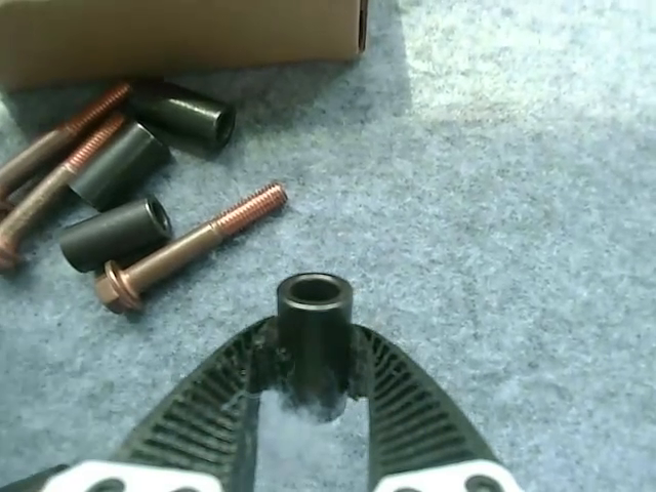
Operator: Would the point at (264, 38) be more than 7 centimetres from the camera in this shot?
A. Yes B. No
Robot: A. Yes
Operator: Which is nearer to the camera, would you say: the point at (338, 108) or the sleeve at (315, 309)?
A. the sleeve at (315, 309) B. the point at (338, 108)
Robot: A. the sleeve at (315, 309)
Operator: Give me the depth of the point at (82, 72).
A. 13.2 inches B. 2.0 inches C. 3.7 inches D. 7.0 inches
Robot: D. 7.0 inches
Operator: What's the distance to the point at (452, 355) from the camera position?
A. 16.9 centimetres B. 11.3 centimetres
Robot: A. 16.9 centimetres
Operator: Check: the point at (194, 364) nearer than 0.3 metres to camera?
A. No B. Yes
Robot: B. Yes
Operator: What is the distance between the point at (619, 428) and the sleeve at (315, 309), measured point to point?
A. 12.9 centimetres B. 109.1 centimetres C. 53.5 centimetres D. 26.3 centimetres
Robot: A. 12.9 centimetres
